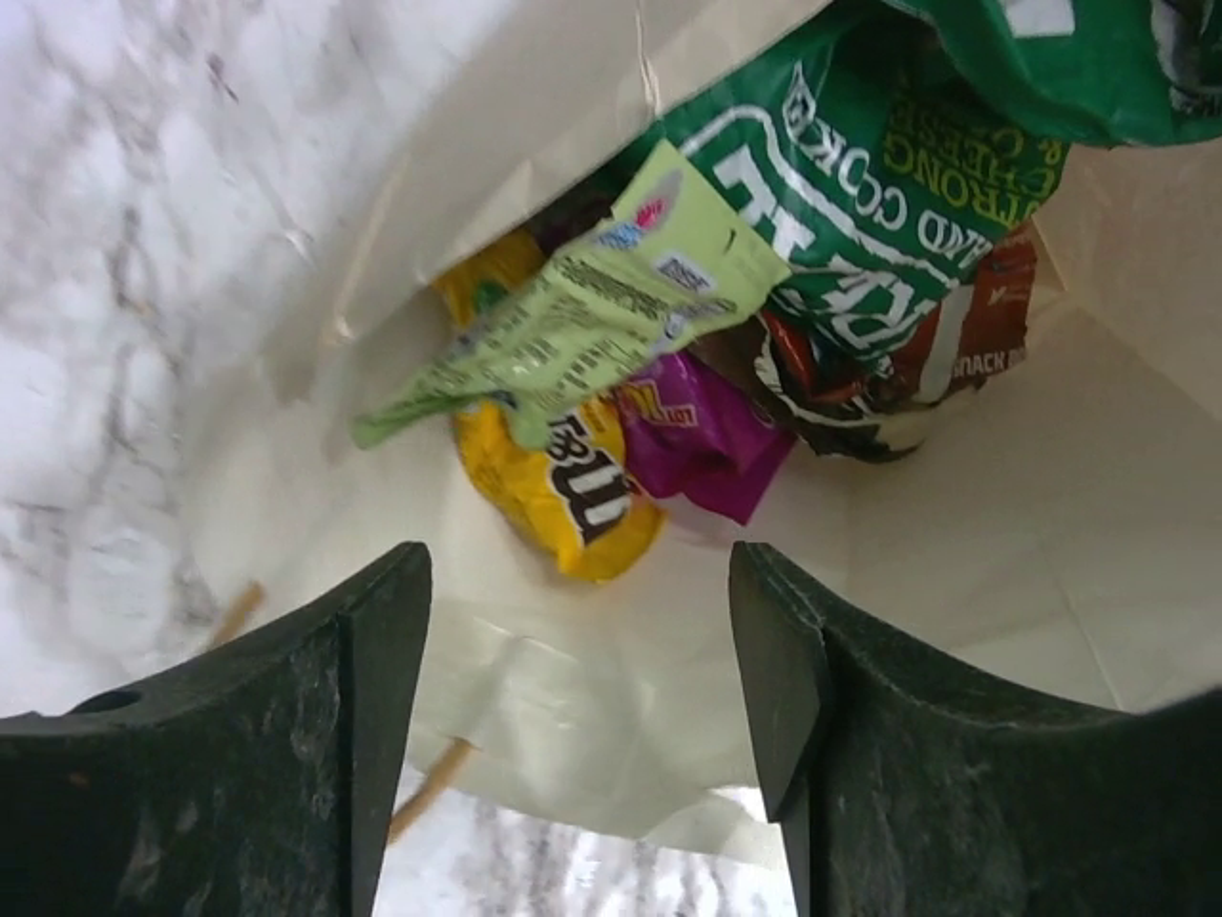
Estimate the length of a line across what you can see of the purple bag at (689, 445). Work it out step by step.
True size ~ 4.8 cm
Endpoints: (653, 495), (733, 385)
Size in the image = sqrt((733 - 653)**2 + (495 - 385)**2) = 136 px
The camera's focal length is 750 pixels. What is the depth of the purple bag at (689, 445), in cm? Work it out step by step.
Distance = focal length * true size / size in the image = 750 * 4.8 / 136 = 26.5 cm
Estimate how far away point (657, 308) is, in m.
0.19
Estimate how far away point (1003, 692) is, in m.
0.07
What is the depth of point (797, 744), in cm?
9.9
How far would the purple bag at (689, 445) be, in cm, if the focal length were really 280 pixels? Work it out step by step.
Distance = focal length * true size / size in the image = 280 * 4.8 / 136 = 9.9 cm
